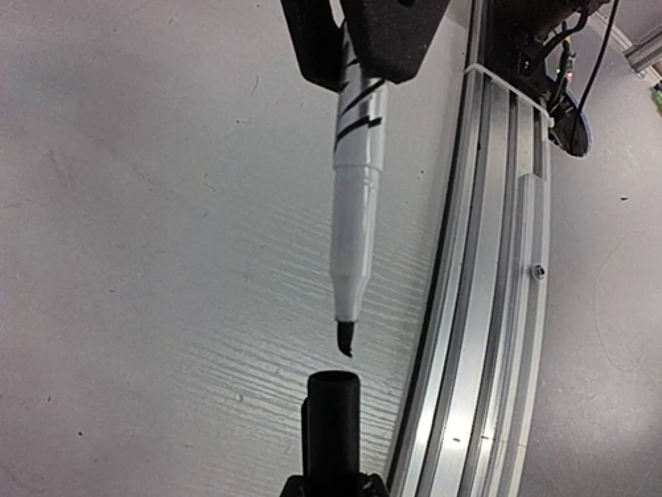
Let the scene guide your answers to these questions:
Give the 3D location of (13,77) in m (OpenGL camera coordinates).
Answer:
(-0.189, 0.103, -0.210)

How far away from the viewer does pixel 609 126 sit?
1.510 feet

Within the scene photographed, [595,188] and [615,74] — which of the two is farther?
[615,74]

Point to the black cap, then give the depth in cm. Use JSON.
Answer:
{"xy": [332, 442], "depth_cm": 8.6}

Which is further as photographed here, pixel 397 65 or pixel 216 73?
pixel 216 73

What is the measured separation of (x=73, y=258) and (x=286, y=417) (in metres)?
0.135

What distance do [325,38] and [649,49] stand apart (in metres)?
0.759

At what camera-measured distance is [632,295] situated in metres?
0.373

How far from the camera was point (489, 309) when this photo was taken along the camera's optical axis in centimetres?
28.0

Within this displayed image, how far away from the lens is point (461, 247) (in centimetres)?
28.8

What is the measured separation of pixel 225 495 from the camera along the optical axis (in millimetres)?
194

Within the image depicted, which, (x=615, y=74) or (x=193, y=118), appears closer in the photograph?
(x=193, y=118)

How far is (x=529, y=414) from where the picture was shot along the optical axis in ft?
0.872

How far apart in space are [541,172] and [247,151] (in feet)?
0.812

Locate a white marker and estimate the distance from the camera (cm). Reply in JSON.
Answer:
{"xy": [357, 177], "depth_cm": 8.5}

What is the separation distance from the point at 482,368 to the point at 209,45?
0.272m

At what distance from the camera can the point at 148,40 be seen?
0.830 ft

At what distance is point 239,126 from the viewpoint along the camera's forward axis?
0.260 meters

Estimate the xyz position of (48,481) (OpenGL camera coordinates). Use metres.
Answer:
(-0.133, -0.107, -0.162)
